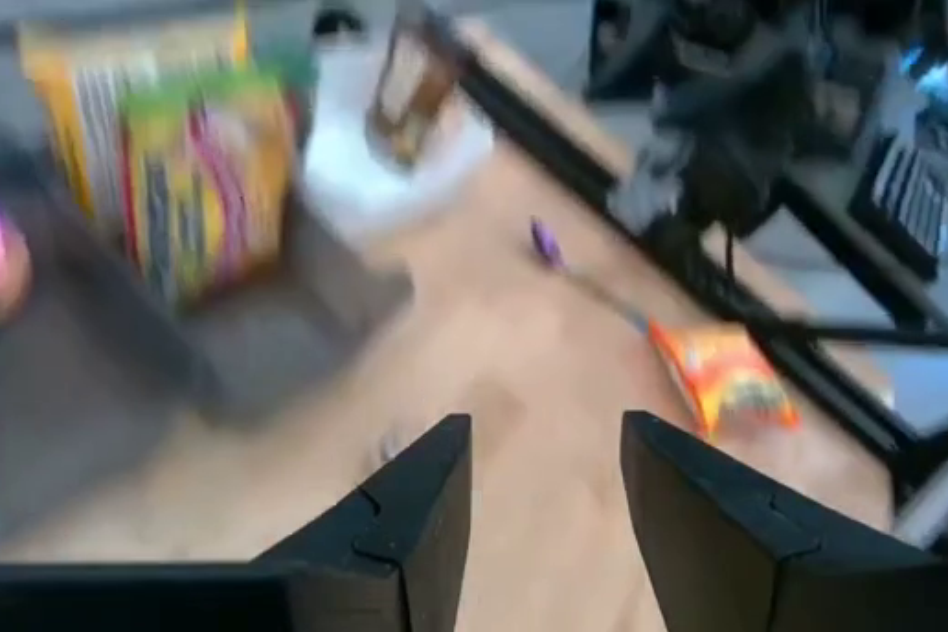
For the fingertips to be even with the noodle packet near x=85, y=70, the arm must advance 8.7 inches.
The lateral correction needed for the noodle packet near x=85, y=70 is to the left.
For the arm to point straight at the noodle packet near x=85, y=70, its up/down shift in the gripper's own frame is 3.0 inches up.
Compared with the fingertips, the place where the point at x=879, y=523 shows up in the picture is lower.
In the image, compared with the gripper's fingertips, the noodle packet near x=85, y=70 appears higher.
